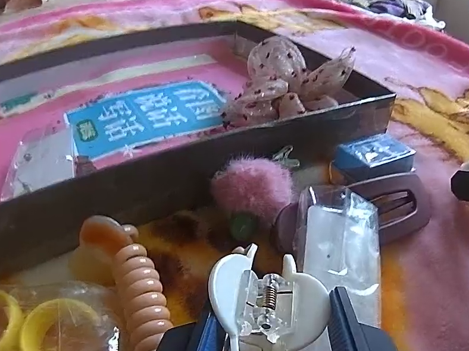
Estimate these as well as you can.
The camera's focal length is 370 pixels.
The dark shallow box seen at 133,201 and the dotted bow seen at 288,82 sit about 6.1 in from each other.
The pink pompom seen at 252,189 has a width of 1.4 in.
